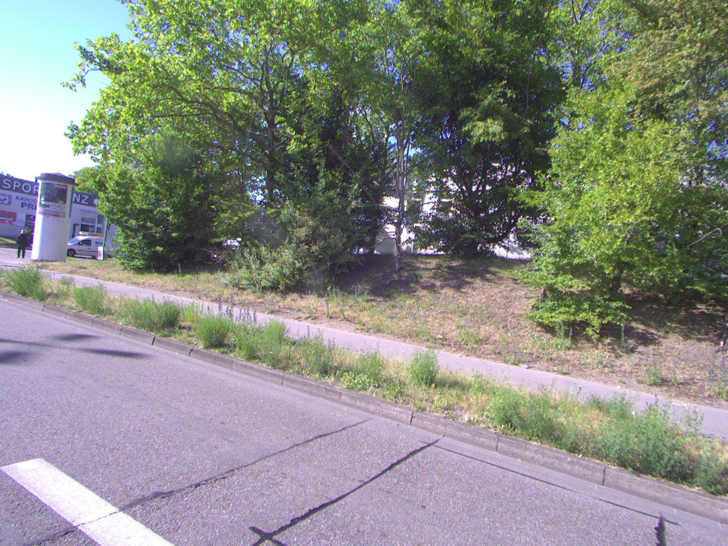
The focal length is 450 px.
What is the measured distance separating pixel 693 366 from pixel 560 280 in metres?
2.81

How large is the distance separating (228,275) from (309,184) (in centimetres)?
415

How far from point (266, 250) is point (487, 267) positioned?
701cm

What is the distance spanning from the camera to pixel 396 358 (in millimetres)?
7258

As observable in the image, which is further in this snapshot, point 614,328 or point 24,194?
point 24,194

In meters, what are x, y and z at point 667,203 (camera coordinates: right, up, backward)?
(6.02, 1.32, -8.88)

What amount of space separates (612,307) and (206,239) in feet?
46.4

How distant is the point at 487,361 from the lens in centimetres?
884

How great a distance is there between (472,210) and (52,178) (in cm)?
1899

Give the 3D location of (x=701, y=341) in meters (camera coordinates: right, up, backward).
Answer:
(6.86, -1.33, -9.02)

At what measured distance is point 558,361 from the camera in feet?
28.5

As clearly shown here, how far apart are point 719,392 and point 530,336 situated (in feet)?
11.3

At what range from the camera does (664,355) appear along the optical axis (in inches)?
344

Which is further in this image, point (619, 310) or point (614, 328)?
point (614, 328)

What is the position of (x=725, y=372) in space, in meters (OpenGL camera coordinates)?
(5.87, -1.55, -7.18)

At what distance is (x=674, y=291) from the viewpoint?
32.4ft

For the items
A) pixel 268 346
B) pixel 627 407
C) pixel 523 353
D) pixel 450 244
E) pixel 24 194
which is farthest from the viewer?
pixel 24 194

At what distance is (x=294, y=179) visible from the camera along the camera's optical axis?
17337 millimetres

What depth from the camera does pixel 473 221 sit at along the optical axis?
15125 mm

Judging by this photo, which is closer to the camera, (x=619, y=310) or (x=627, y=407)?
(x=627, y=407)

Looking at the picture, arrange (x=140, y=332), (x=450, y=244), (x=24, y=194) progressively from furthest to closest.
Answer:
1. (x=24, y=194)
2. (x=450, y=244)
3. (x=140, y=332)

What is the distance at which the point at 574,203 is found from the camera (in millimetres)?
10237

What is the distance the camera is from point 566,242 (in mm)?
10519
